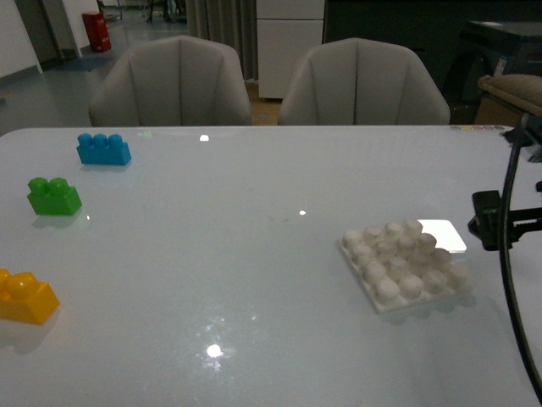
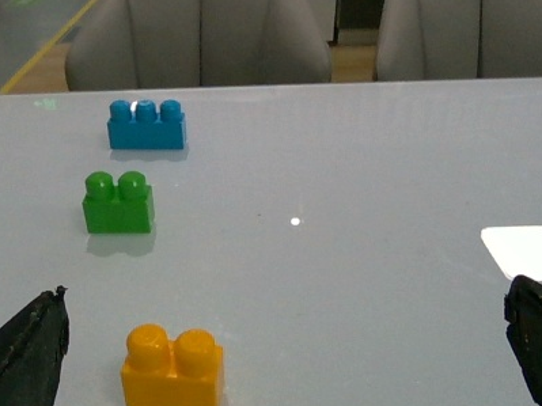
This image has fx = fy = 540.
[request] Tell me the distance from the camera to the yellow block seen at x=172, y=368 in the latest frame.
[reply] Roughly 355 millimetres
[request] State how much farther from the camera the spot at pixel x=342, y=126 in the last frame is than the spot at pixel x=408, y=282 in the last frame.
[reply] Roughly 269 millimetres
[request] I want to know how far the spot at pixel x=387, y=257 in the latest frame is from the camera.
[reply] Roughly 522 millimetres
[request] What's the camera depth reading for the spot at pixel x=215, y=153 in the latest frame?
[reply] Roughly 689 millimetres
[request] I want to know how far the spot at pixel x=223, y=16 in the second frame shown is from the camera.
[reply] Roughly 1010 millimetres
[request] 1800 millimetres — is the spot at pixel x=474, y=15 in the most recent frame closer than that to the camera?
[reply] Yes
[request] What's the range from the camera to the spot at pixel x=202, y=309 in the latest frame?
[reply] Roughly 460 millimetres
